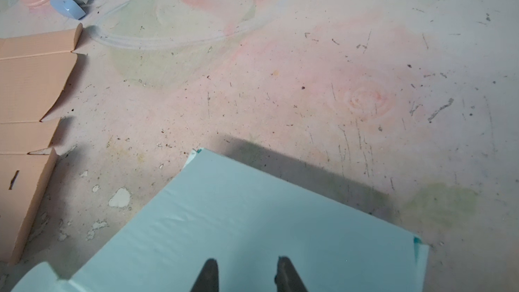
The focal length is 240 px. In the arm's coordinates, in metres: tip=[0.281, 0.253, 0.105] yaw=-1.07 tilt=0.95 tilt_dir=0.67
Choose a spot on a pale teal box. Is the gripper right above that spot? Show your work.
Pale teal box: pixel (247, 227)
Going straight down, the gripper lands at: (251, 269)
Gap right in the image ≈ -0.004 m
Gap up in the image ≈ 0.018 m
Image right, in the arm's axes = (cos(yaw), sin(yaw)) = (cos(-1.07), sin(-1.07)) = (0.480, -0.877)
Image up, in the arm's axes = (-sin(yaw), cos(yaw)) = (0.877, 0.480)
Move = gap right * image right + gap up * image up = -0.004 * (0.480, -0.877) + 0.018 * (0.877, 0.480) = (0.014, 0.012) m
New position = tip + move = (0.281, 0.253) + (0.014, 0.012) = (0.295, 0.265) m
Length of the move = sqrt(0.014^2 + 0.012^2) = 0.018 m
Lined up (within 0.02 m)? 0.018 < 0.02, so yes
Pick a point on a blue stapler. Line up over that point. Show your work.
Blue stapler: pixel (72, 0)
Going straight down, the gripper lands at: (251, 269)
Gap right in the image ≈ -0.259 m
Gap up in the image ≈ 0.313 m
Image right, in the arm's axes = (cos(yaw), sin(yaw)) = (cos(-1.07), sin(-1.07)) = (0.480, -0.877)
Image up, in the arm's axes = (-sin(yaw), cos(yaw)) = (0.877, 0.480)
Move = gap right * image right + gap up * image up = -0.259 * (0.480, -0.877) + 0.313 * (0.877, 0.480) = (0.150, 0.377) m
New position = tip + move = (0.281, 0.253) + (0.150, 0.377) = (0.431, 0.630) m
Length of the move = sqrt(0.150^2 + 0.377^2) = 0.406 m
Lined up to begin with (within 0.02 m)? 0.406 >= 0.02, so no
